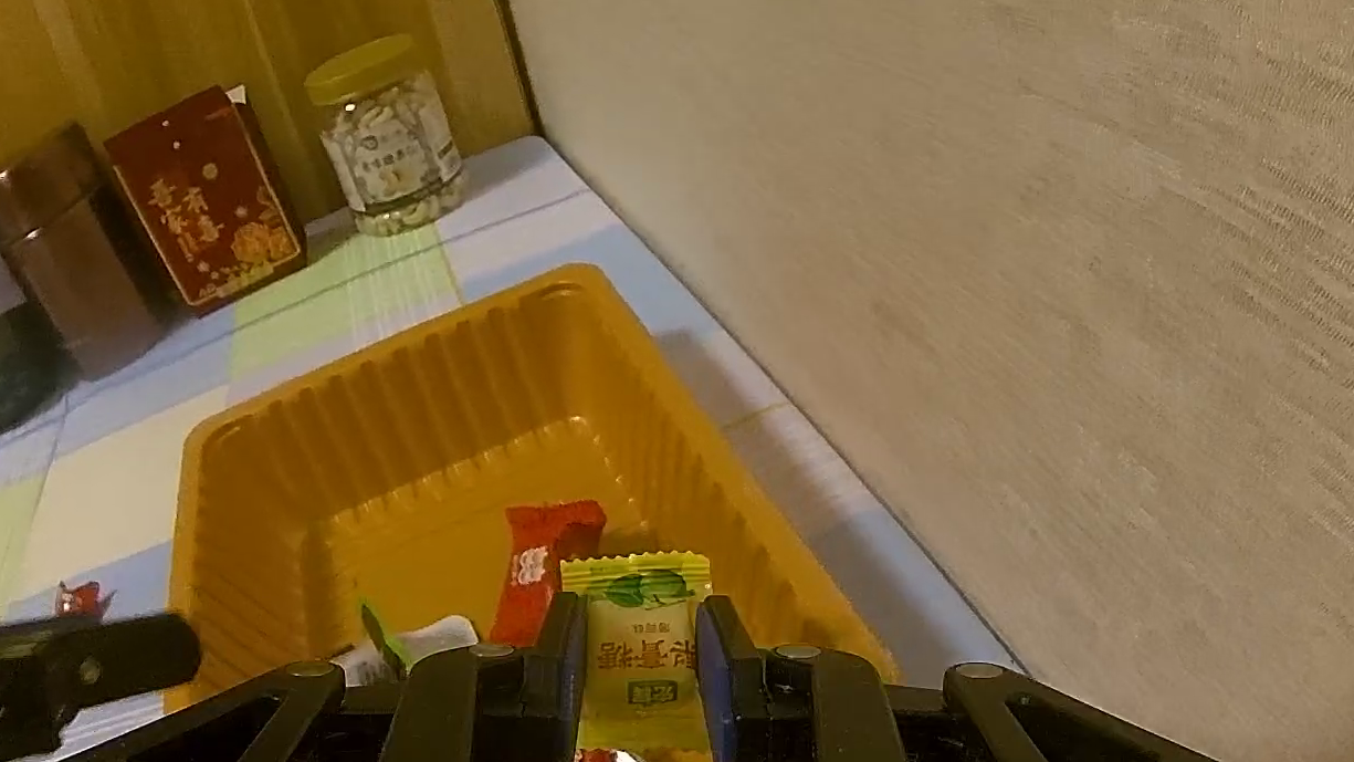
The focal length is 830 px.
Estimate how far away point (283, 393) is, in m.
0.359
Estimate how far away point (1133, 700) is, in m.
0.195
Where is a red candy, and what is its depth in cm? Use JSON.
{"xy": [538, 560], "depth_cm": 29.5}
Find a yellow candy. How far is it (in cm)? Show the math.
Position in the image: (643, 637)
Edge pixels: (636, 554), (639, 754)
Span in the image = √((639 − 636)² + (754 − 554)²) = 200 px
Physical span ≈ 3.4 cm
Depth = focal length × physical span ÷ span in the image = 830 × 3.4 ÷ 200 = 14.1 cm
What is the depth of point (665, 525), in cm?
32.2
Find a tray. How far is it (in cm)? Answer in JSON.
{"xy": [444, 405], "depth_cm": 38.1}
